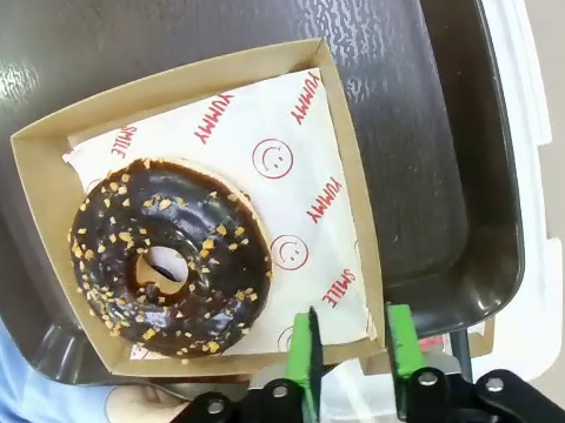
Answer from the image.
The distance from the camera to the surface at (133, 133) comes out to 18.2 centimeters.
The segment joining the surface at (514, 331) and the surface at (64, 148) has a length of 46.3 centimeters.
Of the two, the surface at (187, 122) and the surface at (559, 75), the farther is the surface at (559, 75).
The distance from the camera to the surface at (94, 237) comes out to 17.0 centimeters.
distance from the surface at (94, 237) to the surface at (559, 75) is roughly 40.3 centimeters
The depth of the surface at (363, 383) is 45.5 centimeters.
